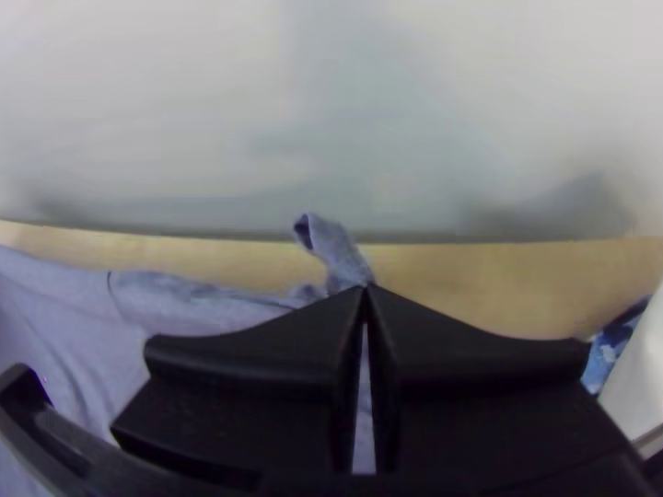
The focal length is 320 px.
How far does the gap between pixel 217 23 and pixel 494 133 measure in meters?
0.220

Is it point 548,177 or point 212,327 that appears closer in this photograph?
point 212,327

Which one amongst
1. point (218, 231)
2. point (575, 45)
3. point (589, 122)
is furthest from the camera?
point (218, 231)

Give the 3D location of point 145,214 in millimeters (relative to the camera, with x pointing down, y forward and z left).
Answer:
(-32, 317, 216)

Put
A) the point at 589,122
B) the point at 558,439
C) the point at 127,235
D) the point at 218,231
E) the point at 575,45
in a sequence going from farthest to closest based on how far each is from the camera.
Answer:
the point at 218,231
the point at 127,235
the point at 589,122
the point at 575,45
the point at 558,439

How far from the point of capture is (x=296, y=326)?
0.065 meters

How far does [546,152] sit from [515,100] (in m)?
0.076

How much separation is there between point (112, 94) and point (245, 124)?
12.0 centimetres

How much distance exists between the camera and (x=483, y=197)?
288mm

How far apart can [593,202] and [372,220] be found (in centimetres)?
28.2

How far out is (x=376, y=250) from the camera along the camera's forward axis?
0.259 metres

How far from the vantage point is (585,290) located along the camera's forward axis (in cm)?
22.0

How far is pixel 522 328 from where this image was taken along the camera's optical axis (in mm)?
214

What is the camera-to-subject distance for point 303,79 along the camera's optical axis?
18.6 centimetres

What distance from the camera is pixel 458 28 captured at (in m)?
0.146

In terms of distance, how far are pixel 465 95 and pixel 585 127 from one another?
0.425 ft

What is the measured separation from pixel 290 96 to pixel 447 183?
161 millimetres

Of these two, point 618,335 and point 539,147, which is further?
point 539,147

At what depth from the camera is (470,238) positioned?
355 mm

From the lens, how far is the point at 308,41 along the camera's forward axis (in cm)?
16.2

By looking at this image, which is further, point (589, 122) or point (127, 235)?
point (127, 235)

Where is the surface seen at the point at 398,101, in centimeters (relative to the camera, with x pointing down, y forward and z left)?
(-10.2, 20.0, -4.5)

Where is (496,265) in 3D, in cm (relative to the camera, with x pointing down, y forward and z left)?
(1.7, 24.3, -13.9)
